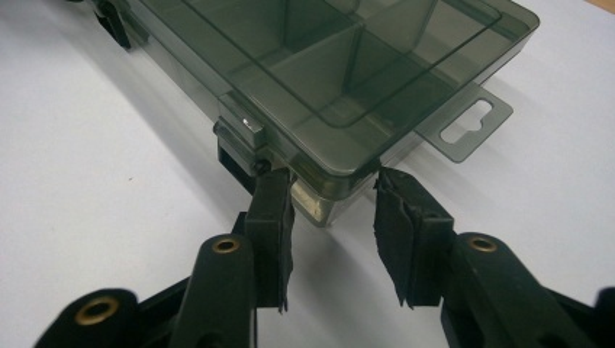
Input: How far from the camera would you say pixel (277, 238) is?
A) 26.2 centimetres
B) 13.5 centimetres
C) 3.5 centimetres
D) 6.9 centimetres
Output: D
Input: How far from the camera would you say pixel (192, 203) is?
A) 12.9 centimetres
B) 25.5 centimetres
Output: A
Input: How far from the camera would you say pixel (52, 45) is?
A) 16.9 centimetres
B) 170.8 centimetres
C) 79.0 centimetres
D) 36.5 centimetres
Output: A
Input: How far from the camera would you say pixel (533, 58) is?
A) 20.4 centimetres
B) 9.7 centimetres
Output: A
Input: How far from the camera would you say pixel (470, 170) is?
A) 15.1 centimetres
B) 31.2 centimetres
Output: A
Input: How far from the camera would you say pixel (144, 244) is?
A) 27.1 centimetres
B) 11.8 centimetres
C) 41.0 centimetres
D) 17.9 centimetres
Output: B
